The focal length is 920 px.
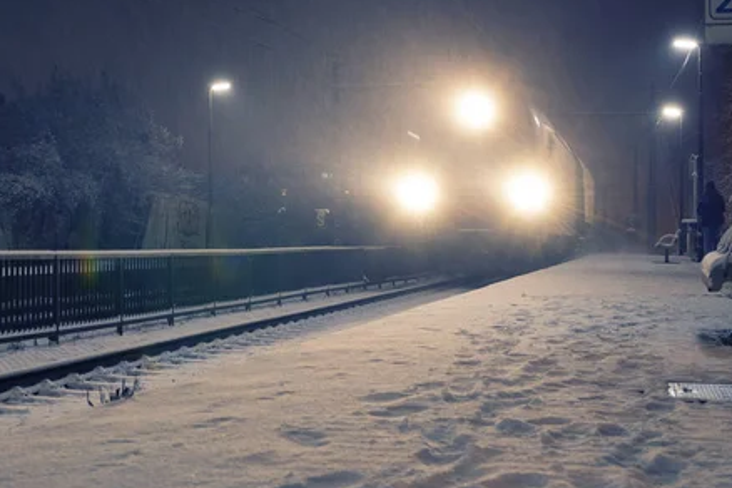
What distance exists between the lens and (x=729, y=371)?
7.40m

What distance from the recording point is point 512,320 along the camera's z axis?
37.0 ft

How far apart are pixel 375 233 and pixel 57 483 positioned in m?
24.2

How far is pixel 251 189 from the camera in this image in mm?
68851

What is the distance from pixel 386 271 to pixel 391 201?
2.38m

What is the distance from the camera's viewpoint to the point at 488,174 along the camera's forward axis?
2384cm

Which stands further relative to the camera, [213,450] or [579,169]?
[579,169]

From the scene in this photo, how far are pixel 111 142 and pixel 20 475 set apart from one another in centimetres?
5360

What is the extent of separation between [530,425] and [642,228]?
68.9 meters

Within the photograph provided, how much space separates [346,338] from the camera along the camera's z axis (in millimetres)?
9658

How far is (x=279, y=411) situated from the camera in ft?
18.8

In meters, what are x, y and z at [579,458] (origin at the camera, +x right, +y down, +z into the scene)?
(1.07, 1.08, 4.68)

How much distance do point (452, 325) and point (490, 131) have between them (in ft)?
42.6

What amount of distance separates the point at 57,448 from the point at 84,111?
55.1 metres

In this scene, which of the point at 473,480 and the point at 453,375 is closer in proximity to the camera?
the point at 473,480

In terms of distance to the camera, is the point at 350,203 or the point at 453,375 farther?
the point at 350,203

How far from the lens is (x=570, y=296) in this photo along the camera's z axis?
14921 mm

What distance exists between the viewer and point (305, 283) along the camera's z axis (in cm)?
2176

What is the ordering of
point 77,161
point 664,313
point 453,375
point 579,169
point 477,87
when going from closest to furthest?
point 453,375 → point 664,313 → point 477,87 → point 579,169 → point 77,161

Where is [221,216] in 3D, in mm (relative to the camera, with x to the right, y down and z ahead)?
(-9120, -1741, 57474)

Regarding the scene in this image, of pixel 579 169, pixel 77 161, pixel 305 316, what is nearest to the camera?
pixel 305 316

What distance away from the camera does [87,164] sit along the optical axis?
174 feet

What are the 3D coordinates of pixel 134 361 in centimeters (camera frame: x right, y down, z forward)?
(-269, 137, 1057)
